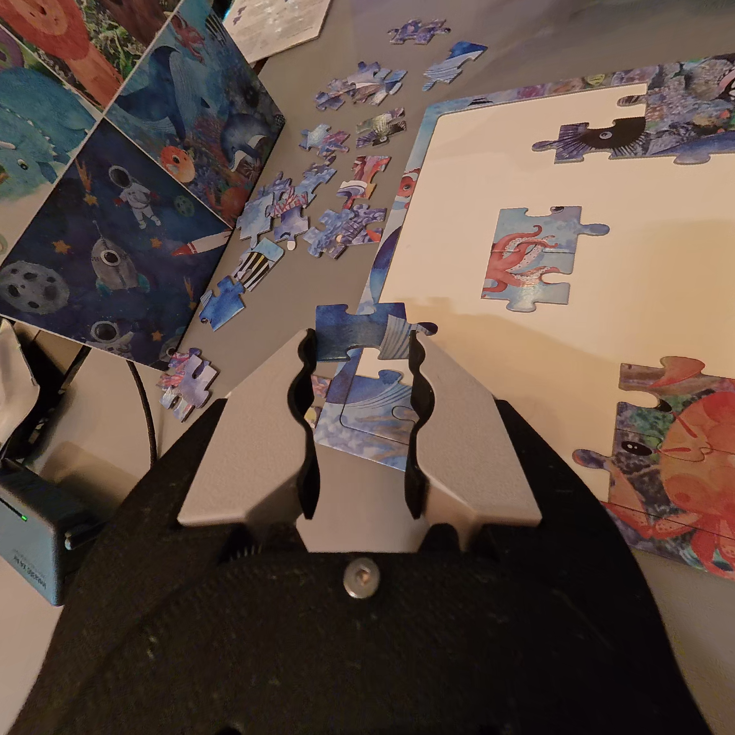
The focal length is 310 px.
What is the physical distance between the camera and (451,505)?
0.218 ft

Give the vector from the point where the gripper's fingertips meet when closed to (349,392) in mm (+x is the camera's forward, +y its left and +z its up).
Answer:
(48, 12, -31)

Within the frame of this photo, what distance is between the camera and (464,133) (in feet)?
0.810

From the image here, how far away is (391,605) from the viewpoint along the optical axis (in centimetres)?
4.7

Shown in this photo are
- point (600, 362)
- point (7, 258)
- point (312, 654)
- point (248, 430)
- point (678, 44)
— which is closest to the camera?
point (312, 654)

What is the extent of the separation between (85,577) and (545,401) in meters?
0.179

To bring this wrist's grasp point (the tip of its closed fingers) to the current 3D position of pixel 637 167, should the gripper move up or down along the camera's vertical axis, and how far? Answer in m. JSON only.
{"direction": "up", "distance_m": 0.108}

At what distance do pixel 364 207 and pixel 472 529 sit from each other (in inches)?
10.04

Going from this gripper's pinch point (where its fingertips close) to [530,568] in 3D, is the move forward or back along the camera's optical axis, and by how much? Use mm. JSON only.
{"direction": "back", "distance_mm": 97}

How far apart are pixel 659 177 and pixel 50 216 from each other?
376mm

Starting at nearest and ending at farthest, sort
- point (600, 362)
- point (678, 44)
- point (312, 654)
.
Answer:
point (312, 654) < point (600, 362) < point (678, 44)

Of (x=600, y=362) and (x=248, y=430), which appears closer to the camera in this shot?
(x=248, y=430)

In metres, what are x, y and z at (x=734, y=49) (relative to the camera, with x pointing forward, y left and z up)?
(0.195, -0.232, 0.201)

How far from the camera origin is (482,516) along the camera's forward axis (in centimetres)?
6.3

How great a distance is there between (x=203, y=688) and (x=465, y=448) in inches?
2.49

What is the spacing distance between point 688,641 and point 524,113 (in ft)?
1.043

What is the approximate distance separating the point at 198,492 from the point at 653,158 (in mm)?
288

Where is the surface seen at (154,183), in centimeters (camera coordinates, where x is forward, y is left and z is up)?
(24.4, 16.8, 14.5)

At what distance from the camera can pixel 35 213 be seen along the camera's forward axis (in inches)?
7.54

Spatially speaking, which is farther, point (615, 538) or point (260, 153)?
point (260, 153)

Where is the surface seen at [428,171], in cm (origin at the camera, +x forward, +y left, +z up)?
(24.5, -4.9, 15.6)

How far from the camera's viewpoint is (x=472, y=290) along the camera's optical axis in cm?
19.7

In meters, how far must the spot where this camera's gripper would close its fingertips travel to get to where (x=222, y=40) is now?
0.330

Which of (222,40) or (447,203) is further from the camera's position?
(222,40)

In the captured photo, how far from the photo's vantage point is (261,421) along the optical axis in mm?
86

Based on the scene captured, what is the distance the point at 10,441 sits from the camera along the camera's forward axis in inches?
10.44

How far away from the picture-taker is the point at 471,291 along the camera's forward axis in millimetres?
197
